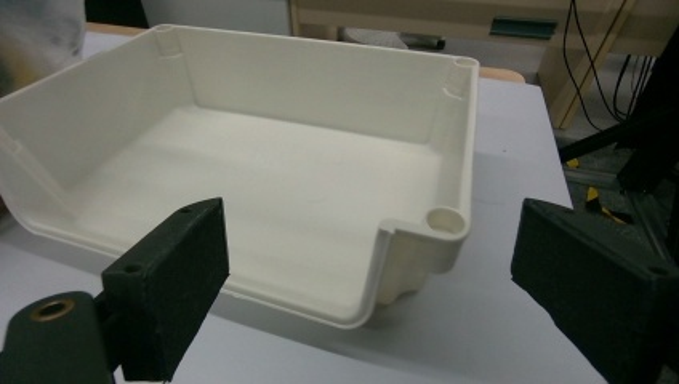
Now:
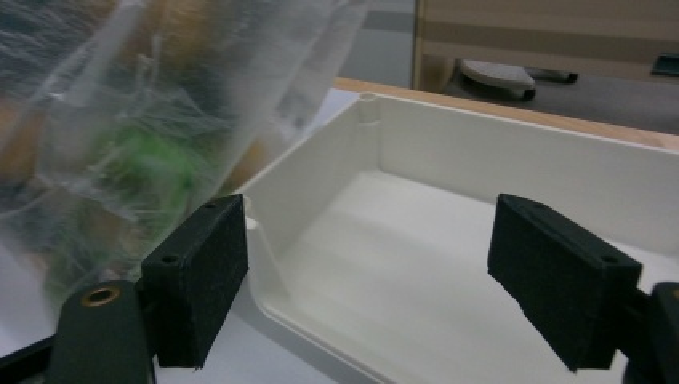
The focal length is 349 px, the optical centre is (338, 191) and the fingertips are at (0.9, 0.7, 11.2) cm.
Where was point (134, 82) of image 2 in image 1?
out of view
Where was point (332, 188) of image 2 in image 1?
[136, 121]
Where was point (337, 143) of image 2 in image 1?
[131, 73]
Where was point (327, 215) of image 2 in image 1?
[133, 147]
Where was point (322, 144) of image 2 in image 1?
[108, 72]
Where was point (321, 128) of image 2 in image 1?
[102, 54]
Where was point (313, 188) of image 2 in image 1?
[105, 118]
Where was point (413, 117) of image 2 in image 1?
[214, 46]
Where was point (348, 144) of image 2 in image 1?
[149, 77]
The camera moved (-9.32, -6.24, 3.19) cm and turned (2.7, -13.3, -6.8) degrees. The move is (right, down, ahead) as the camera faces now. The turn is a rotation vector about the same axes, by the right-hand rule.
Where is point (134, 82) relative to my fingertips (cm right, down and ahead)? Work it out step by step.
Same point in image 1: out of view, so can't triangulate
Depth by eye ≈ 18.1 cm
Right of the camera = (x - centre x) * depth / focal length = (134 - 338) * 18.1 / 349 = -10.6 cm
Down from the camera = (y - centre y) * depth / focal length = (82 - 191) * 18.1 / 349 = -5.7 cm
Offset = (right, down, depth) - fingertips = (-10.6, -5.7, 18.1) - (0.9, 0.7, 11.2) = (-11.5, -6.4, 6.9) cm
If I closed now, would that point be between the fingertips? no
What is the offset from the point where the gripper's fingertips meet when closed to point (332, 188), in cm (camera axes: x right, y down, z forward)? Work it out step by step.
Same point in image 1: (136, 121)
Lens distortion: small
Corrected for the turn = (136, 121) rotated by (-2.7, 13.3, 6.8) degrees = (241, 127)
Shift in x = 241 - 332 = -91 px
Pixels from centre = 241 - 338 = -97 px
Depth = (focal length * move right - pixels from centre * move ahead) / shift = (349 * (-9.32) - (-97) * 3.19) / (-91) = (-3252.68 - (-309.43)) / (-91) = -2943.25 / (-91) = 32.3 cm
Right of the camera = (x - centre x) * depth / focal length = (332 - 338) * 32.3 / 349 = -0.6 cm
Down from the camera = (y - centre y) * depth / focal length = (188 - 191) * 32.3 / 349 = -0.3 cm
Offset = (right, down, depth) - fingertips = (-0.6, -0.3, 32.3) - (0.9, 0.7, 11.2) = (-1.5, -1.0, 21.1) cm
If I closed now, would that point be between the fingertips? no
